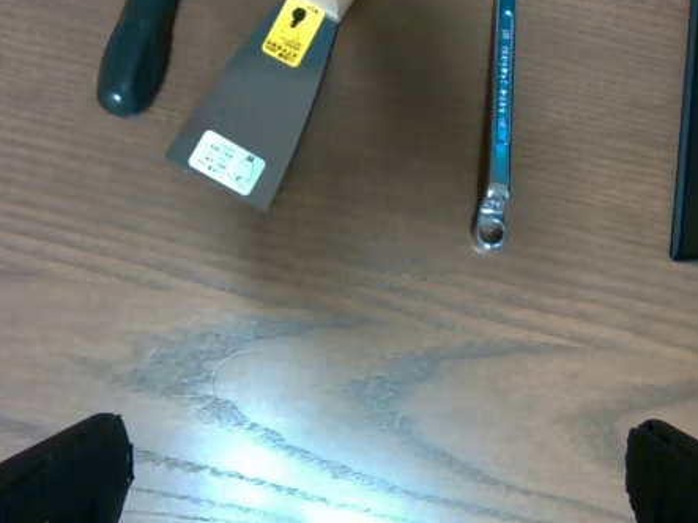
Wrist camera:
Question: Could you work out the full three-part move from my fingertips to the putty knife at [238, 139]?
Answer: 6.3 centimetres left, then 2.2 centimetres up, then 15.8 centimetres forward

Question: Fingertips to the wrench at [490, 219]: how far?
Answer: 16.2 centimetres

